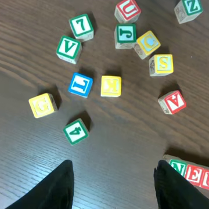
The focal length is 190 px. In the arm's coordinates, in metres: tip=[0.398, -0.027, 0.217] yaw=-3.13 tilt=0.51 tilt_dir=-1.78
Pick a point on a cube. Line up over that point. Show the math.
Cube: at (173, 101)
Going straight down, the gripper lands at: (95, 130)
Offset right in the picture ≈ 0.122 m
Offset up in the picture ≈ 0.048 m
Picture right, in the arm's axes = (cos(yaw), sin(yaw)) = (cos(-3.13), sin(-3.13)) = (-1.000, -0.012)
Picture up, in the arm's axes = (-sin(yaw), cos(yaw)) = (0.012, -1.000)
Move = offset right * picture right + offset up * picture up = 0.122 * (-1.000, -0.012) + 0.048 * (0.012, -1.000) = (-0.121, -0.049) m
Goal = tip + move = (0.398, -0.027) + (-0.121, -0.049) = (0.277, -0.076) m
Distance to move = sqrt((-0.121)^2 + (-0.049)^2) = 0.131 m
Lined up already (within 0.02 m)? 0.131 >= 0.02, so no
